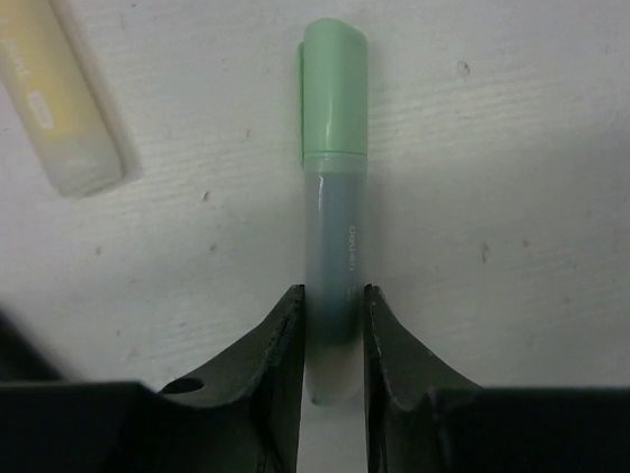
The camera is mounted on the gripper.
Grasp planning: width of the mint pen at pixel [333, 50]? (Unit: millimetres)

17 mm

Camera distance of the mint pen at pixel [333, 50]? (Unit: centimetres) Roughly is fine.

13 cm

